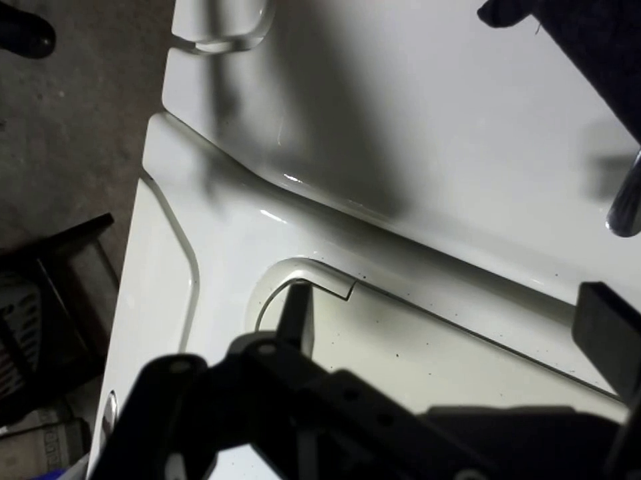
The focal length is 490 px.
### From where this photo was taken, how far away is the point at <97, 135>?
~157.7 cm

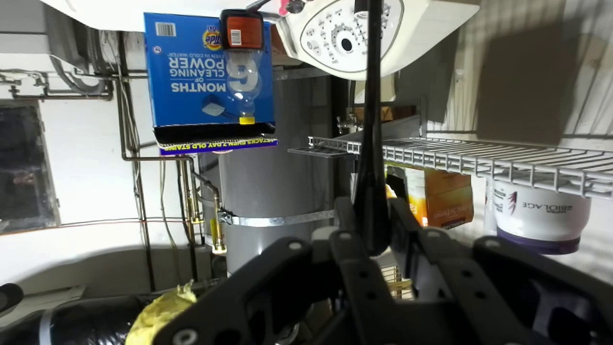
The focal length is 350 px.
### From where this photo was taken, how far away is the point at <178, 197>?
~233.3 cm

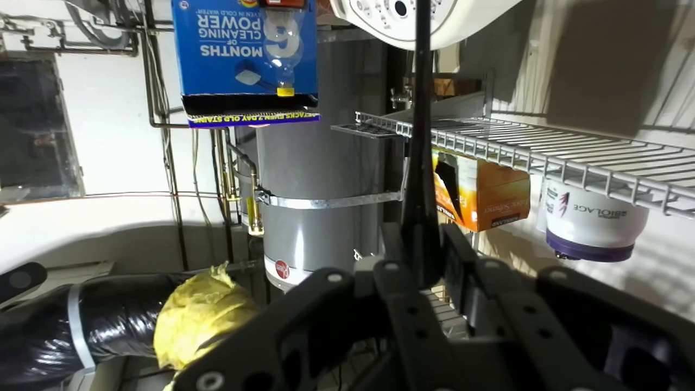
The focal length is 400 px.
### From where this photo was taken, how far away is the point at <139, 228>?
~235.7 cm

